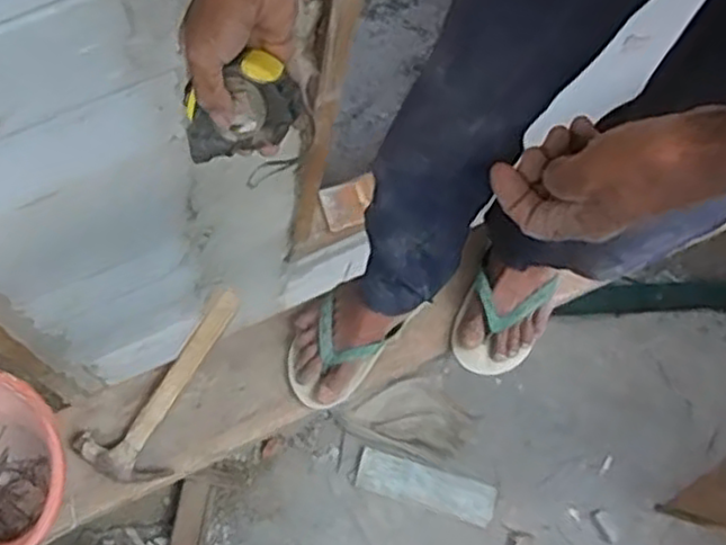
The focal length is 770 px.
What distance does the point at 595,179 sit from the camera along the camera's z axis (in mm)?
478

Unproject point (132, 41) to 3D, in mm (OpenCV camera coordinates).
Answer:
(-287, -289, 934)

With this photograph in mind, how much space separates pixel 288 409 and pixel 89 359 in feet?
4.048

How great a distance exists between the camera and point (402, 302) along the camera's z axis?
1.025m

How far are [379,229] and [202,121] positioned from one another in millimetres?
325

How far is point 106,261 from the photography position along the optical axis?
1581 millimetres

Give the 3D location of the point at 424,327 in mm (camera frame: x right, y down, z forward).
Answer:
(83, 78, 1129)

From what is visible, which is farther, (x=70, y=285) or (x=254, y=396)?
(x=70, y=285)

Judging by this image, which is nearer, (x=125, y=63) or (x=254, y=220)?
(x=125, y=63)

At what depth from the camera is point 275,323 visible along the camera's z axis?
3.597 feet

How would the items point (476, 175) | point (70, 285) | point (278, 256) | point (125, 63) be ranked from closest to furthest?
point (476, 175), point (125, 63), point (70, 285), point (278, 256)

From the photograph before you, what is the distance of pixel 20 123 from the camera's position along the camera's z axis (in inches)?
38.54

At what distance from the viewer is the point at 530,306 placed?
1.102 m

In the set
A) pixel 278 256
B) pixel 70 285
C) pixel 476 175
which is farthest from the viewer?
pixel 278 256

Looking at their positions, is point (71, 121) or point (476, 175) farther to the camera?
point (71, 121)

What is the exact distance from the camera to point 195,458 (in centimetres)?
104.3

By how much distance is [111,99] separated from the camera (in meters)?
1.038

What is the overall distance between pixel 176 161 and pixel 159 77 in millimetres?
280

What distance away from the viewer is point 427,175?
766 mm

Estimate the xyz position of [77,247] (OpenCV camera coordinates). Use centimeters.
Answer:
(-55.7, -5.0, 144.4)

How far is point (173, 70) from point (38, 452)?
0.558m

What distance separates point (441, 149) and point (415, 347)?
466 millimetres

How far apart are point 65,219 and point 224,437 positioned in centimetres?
52.8
